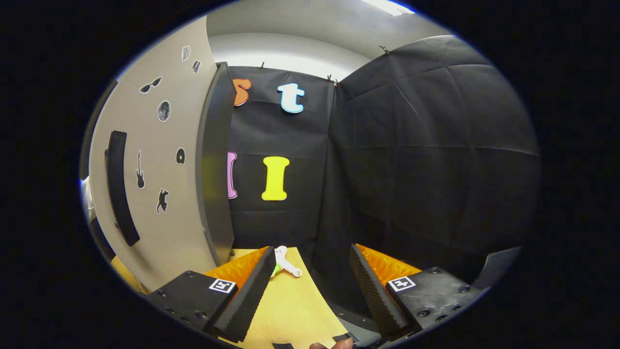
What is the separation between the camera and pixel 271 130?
89.5cm

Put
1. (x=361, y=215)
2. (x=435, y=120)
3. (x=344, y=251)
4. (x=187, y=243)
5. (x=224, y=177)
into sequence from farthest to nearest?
(x=344, y=251), (x=361, y=215), (x=224, y=177), (x=435, y=120), (x=187, y=243)

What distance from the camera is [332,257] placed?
97.6 centimetres

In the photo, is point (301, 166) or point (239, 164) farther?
point (301, 166)

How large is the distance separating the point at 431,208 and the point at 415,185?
4.43 inches

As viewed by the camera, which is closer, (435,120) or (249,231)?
(435,120)

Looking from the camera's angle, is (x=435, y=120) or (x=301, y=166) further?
(x=301, y=166)

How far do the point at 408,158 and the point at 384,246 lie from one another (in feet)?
1.45

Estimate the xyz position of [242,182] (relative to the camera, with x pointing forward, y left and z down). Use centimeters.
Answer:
(86.2, 40.3, 2.8)

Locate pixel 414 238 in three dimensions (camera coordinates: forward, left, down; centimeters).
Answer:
(44.0, -38.6, 25.1)

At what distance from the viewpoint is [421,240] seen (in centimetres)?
41.0

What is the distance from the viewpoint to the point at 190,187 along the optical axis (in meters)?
0.31

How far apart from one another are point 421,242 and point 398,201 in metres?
0.21

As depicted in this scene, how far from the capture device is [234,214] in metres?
0.86

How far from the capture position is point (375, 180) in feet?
2.19

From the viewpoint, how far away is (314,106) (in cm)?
99.1

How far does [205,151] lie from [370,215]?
73.1 cm

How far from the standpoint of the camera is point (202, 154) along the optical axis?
0.35m

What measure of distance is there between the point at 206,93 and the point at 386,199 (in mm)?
790

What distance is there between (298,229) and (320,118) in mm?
911

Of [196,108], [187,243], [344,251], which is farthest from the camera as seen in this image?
[344,251]

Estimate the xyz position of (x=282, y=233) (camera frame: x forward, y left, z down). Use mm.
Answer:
(1009, 195, 436)

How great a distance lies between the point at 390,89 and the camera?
0.54 meters
